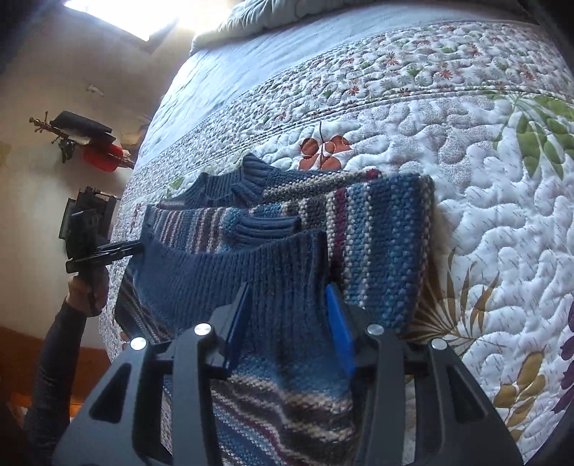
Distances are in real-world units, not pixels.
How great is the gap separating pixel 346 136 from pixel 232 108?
0.973ft

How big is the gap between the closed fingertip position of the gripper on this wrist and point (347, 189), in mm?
79

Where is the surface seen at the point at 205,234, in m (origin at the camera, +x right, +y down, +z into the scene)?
(-0.095, -0.002, 0.240)

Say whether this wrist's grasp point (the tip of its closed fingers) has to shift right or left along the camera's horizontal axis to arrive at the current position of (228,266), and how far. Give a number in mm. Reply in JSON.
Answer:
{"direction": "left", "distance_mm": 54}

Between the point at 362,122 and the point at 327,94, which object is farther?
the point at 327,94

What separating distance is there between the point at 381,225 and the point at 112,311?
0.797 meters

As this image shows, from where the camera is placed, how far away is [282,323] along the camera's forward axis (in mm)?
136

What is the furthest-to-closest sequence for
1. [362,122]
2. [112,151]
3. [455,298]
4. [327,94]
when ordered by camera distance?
[112,151] → [327,94] → [362,122] → [455,298]

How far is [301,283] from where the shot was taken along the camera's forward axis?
14.3 centimetres

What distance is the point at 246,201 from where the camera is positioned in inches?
9.22

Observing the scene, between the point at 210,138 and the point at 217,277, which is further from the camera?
the point at 210,138

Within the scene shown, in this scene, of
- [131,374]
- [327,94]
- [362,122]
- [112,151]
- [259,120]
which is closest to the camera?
[131,374]

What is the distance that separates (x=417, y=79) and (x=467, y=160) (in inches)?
3.96

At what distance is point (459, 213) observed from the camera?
110 millimetres

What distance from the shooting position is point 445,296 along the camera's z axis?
0.338 ft

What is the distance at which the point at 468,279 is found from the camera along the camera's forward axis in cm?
9.6

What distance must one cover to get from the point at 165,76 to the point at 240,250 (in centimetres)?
245.1

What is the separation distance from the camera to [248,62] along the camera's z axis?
17.25 inches

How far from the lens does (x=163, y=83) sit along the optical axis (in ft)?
5.358

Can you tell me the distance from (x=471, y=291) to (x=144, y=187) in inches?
31.03

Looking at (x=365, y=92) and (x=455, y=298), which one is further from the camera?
(x=365, y=92)

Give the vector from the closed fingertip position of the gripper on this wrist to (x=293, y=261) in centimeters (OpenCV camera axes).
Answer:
(0.2, -1.8, 2.5)

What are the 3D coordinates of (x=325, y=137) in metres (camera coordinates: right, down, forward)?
(0.037, -0.096, 0.200)

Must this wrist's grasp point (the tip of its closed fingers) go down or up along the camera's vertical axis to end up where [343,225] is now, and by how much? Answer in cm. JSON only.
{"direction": "up", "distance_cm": 4.3}

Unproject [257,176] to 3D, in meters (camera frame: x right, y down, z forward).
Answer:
(-0.033, -0.062, 0.227)

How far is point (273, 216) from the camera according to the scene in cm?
19.0

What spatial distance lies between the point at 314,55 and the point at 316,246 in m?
0.323
